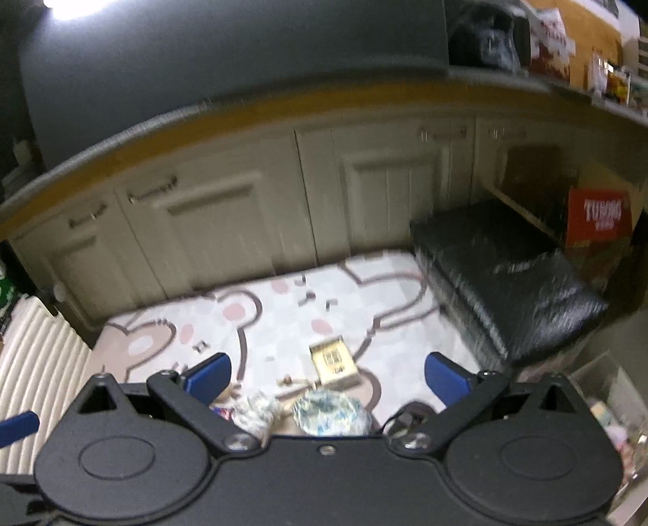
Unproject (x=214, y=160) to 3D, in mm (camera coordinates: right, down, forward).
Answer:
(-191, -200, 444)

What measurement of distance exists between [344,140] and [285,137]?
98 mm

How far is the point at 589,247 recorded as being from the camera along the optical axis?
1.409ft

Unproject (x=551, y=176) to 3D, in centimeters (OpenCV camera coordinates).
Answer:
(54.2, -25.9, 56.4)

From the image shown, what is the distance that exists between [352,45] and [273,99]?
0.141 meters

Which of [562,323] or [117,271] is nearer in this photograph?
[562,323]

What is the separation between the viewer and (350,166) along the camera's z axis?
0.501 m

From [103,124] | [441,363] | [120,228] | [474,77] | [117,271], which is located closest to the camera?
[441,363]

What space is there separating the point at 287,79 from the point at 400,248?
1.318 ft

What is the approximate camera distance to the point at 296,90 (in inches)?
14.72

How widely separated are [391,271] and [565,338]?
345 millimetres

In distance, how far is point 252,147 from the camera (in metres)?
0.445

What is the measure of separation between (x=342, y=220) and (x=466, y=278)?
0.253m

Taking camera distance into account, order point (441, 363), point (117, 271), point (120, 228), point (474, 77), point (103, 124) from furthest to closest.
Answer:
point (117, 271) > point (120, 228) > point (474, 77) > point (103, 124) > point (441, 363)

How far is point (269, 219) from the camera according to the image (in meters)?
0.540

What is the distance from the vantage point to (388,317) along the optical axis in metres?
0.496

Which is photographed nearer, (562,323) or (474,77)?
(562,323)

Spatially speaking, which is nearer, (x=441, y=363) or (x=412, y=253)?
(x=441, y=363)

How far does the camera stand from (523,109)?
448 mm

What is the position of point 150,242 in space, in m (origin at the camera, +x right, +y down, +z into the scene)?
(-0.351, -0.077, 0.513)

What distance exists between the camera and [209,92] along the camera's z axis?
0.342 metres

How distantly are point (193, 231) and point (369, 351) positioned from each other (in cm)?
38.0

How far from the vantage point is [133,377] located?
0.456 meters
